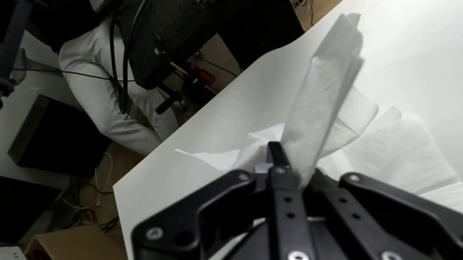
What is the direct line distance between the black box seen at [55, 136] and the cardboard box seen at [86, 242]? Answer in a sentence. I'd say 31.9 inches.
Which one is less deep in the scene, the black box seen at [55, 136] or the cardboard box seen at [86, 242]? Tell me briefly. The cardboard box, I think.
